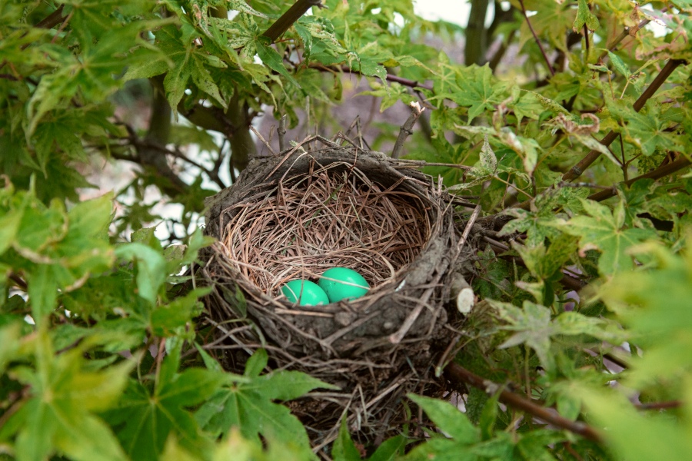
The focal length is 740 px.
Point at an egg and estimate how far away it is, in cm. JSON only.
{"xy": [343, 284], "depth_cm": 43.0}
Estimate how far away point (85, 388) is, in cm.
24.6
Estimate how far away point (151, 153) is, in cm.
54.5
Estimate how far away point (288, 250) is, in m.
0.47
